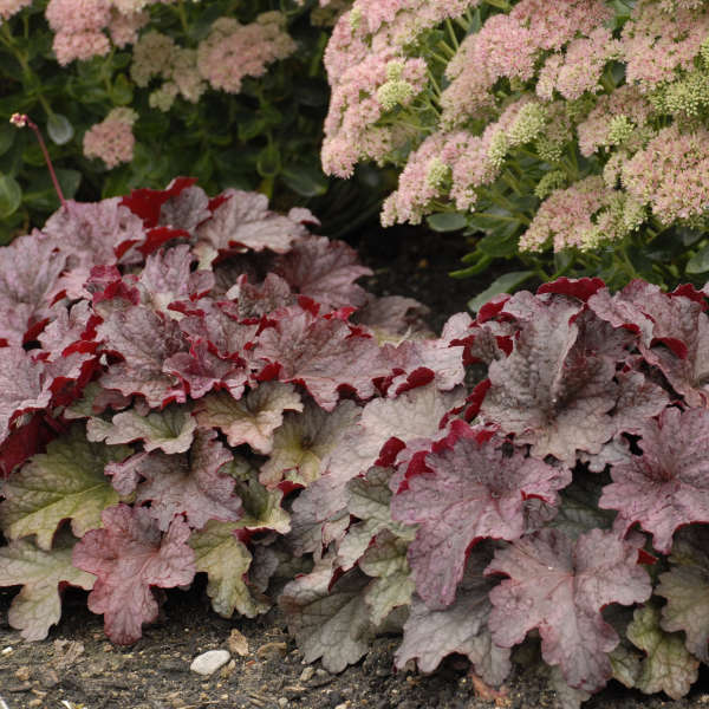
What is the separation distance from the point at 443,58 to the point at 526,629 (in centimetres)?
179

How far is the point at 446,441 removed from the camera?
184cm

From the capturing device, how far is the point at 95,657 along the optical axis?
208cm

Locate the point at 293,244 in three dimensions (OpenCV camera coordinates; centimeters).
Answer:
(-19, -34, 305)

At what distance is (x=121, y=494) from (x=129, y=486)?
83 mm

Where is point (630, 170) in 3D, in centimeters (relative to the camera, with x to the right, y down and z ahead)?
(64, -43, 232)

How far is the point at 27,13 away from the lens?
346cm

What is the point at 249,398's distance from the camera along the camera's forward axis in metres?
2.33

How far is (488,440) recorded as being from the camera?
1.86 m

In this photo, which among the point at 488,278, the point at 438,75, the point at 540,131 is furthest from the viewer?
the point at 488,278

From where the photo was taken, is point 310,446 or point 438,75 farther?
point 438,75

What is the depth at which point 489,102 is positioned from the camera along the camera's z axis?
2639 millimetres

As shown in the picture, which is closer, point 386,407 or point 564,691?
point 564,691

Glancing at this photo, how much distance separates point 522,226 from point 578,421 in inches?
44.9

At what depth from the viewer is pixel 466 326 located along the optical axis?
231cm

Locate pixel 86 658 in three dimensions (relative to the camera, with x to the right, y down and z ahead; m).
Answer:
(-0.56, 0.63, 2.08)

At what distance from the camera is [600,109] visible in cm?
243

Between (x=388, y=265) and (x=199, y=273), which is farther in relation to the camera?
(x=388, y=265)

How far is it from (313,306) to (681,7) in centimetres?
114

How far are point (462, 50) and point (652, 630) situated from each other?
1.67 metres

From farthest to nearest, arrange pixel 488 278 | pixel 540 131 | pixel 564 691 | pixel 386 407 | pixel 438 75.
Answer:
pixel 488 278
pixel 438 75
pixel 540 131
pixel 386 407
pixel 564 691

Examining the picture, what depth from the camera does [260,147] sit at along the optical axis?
3.87 metres

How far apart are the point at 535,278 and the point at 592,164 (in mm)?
951
